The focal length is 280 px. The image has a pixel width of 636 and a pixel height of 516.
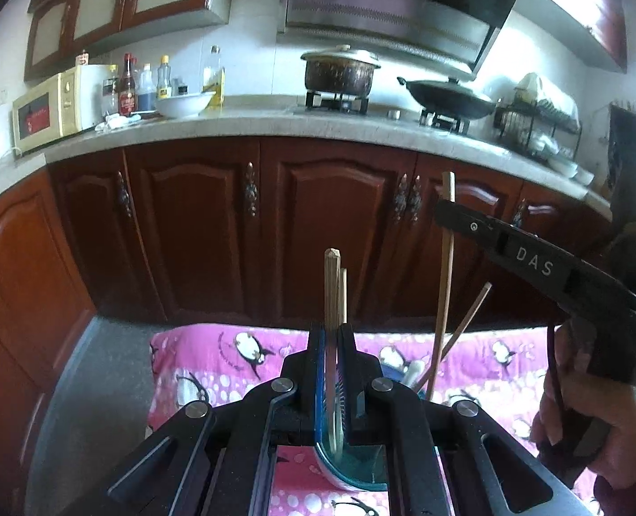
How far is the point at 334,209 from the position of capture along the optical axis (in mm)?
733

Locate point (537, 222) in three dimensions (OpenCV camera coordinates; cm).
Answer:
(79.2, -13.9, 75.8)

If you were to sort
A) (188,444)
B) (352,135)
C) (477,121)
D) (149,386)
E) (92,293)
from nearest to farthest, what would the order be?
(188,444), (352,135), (149,386), (92,293), (477,121)

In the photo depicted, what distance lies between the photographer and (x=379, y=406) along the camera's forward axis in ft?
0.247

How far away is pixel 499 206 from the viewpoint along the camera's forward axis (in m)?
0.733

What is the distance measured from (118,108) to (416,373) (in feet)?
3.886

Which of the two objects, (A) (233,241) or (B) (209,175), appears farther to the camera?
(A) (233,241)

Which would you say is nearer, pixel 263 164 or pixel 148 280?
pixel 263 164

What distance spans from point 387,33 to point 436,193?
2.420 ft

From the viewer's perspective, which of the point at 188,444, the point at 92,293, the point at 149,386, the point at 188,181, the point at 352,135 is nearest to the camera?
the point at 188,444

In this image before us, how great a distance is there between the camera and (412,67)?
3.055 ft

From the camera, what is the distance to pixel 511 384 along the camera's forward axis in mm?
332

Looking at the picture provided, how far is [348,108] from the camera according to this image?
81.2 cm

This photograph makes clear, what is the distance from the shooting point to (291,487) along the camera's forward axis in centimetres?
22.7

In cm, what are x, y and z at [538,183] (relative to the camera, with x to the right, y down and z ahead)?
(71.4, -25.3, 66.1)

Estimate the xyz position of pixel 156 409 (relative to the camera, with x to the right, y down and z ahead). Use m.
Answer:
(-0.227, 0.206, 0.291)

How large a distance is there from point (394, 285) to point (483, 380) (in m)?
0.565

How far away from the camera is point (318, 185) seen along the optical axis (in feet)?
2.271

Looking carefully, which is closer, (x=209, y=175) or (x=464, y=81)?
(x=209, y=175)

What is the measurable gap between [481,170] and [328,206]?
0.457m

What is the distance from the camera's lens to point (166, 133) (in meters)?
0.566

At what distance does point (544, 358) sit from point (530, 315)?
0.918 m

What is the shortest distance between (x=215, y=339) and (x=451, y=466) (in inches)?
13.30
